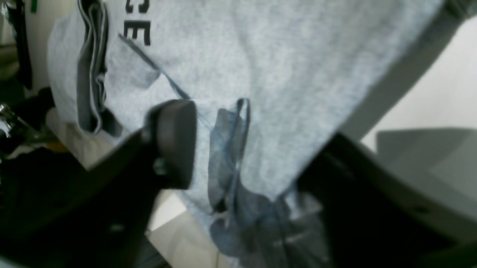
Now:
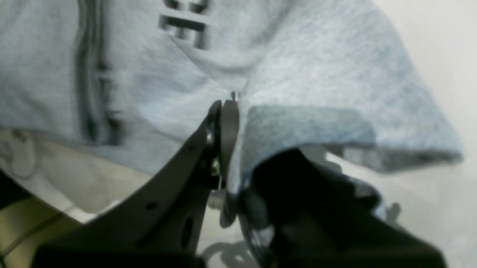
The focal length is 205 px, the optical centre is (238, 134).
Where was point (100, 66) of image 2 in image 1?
[103, 65]
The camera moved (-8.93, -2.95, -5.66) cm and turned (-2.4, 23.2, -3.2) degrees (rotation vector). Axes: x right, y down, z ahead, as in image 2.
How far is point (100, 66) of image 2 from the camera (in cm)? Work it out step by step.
Match in image 1: (103, 65)
Lens distortion: small
Corrected for the turn = (103, 65) rotated by (2.4, -23.2, 3.2) degrees = (-70, 2)
Parallax in x = -70 - 100 = -170 px
Pixels from centre = -70 - 238 = -308 px
Depth = (focal length × move right - pixels from centre × move ahead) / parallax = (205 × (-8.93) - (-308) × (-5.66)) / (-170) = (-1830.65 - 1743.28) / (-170) = -3573.93 / (-170) = 21.0 cm
